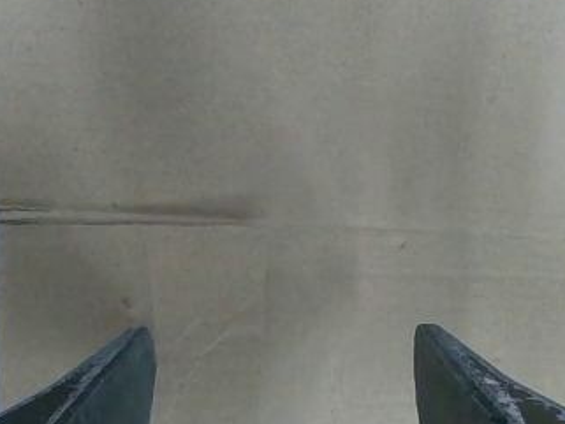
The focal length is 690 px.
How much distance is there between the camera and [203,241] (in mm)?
154

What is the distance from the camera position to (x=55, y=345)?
147 millimetres

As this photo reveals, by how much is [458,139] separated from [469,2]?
1.27 inches

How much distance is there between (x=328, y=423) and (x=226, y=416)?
0.03m

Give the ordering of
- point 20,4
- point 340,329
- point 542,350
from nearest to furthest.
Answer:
point 20,4 < point 340,329 < point 542,350

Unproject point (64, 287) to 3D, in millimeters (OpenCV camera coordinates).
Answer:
(-46, 16, 145)

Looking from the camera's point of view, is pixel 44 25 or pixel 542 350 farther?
pixel 542 350

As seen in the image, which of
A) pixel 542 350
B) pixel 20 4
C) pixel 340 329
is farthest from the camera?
pixel 542 350

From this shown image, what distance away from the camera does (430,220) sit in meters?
0.17

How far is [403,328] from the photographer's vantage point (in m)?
0.17

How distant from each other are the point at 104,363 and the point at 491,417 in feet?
0.22

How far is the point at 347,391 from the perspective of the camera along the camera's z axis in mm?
172

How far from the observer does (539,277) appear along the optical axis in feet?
0.61

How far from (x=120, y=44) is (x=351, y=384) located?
9.7cm

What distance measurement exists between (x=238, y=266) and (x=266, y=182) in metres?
0.02

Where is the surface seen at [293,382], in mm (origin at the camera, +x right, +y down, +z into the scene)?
(3, 42, 167)

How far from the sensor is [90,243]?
14.6 centimetres

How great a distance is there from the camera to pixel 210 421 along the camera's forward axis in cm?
16.1

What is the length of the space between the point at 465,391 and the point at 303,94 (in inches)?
3.09

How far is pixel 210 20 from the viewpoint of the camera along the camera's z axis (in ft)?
0.48

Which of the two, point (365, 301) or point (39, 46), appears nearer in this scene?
point (39, 46)

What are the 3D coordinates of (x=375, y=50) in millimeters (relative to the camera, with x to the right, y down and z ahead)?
(21, -37, 159)
